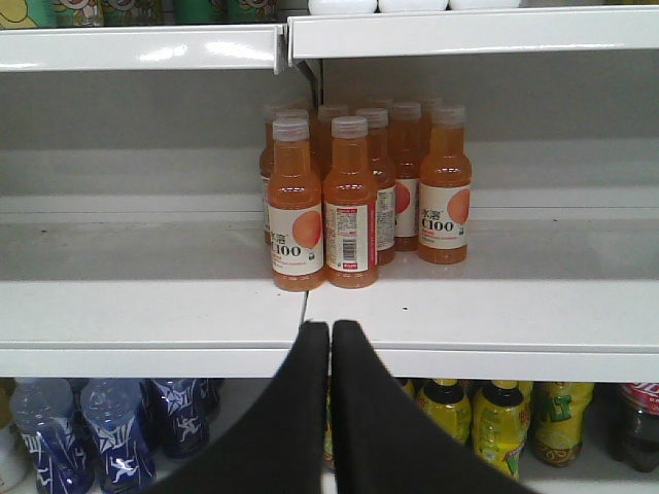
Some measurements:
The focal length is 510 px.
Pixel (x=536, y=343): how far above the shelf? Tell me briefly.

Pixel (x=536, y=343) is 0.000 m above the shelf.

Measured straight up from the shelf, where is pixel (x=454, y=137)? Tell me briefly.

Measured up from the shelf, pixel (x=454, y=137) is at 0.160 m.

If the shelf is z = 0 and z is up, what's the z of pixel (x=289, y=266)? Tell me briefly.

Relative to the shelf, the height of pixel (x=289, y=266) is 0.033 m.

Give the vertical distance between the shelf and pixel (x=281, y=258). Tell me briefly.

Pixel (x=281, y=258) is 0.041 m above the shelf.

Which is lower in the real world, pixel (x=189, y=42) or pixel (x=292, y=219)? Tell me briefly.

The one that's lower is pixel (x=292, y=219).

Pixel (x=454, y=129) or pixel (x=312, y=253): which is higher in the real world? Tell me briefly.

Of pixel (x=454, y=129) and pixel (x=312, y=253), pixel (x=454, y=129) is higher.

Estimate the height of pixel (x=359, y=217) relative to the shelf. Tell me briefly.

Measured up from the shelf, pixel (x=359, y=217) is at 0.091 m.

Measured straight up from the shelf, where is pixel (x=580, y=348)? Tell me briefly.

Pixel (x=580, y=348) is 0.000 m above the shelf.

